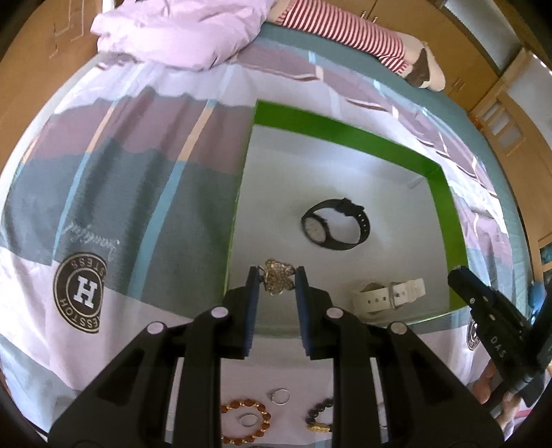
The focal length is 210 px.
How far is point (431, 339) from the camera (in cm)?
20.1
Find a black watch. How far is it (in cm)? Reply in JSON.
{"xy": [315, 227], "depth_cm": 20.4}
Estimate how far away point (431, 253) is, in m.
0.241
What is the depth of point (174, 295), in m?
0.165
